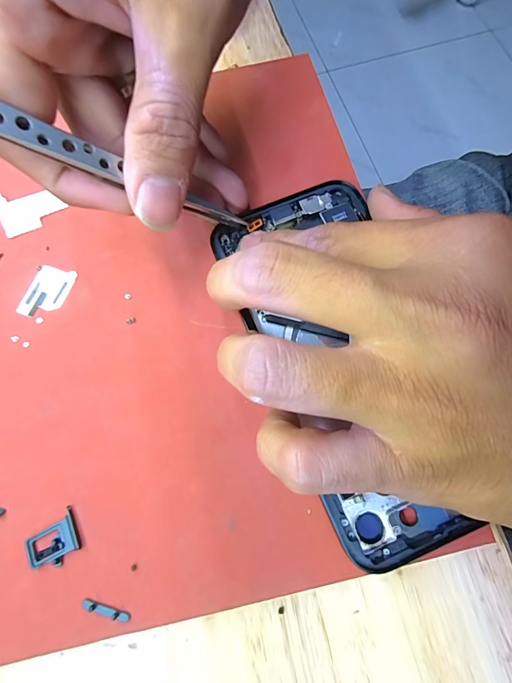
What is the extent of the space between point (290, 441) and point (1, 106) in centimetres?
12.5

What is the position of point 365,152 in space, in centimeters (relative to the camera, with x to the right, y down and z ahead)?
(33.5, -58.0, 105.1)

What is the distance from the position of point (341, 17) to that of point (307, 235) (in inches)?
61.67

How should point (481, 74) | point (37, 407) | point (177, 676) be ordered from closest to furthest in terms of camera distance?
point (177, 676) < point (37, 407) < point (481, 74)

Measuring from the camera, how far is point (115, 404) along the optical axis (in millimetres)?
139

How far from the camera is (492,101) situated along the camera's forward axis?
3.535 feet

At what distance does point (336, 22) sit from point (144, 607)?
1.652 m

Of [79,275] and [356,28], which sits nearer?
[79,275]

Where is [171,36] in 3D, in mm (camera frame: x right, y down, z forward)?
(-23, -84, 95)

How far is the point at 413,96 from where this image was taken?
1.085m

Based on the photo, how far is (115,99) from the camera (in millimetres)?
120

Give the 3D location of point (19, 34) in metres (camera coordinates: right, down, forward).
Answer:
(-0.062, -0.081, 0.090)

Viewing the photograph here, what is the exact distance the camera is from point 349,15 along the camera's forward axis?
119.9cm

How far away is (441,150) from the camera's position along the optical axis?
41.47 inches

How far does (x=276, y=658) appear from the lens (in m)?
0.117

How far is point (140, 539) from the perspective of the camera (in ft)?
0.406

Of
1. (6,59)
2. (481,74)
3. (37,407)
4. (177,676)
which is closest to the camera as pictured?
(6,59)

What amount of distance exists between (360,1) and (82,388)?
1658 mm

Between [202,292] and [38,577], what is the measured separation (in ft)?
0.398

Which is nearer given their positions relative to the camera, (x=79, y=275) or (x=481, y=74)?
(x=79, y=275)

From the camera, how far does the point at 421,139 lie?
1.055 metres

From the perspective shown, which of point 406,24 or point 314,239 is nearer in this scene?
point 314,239
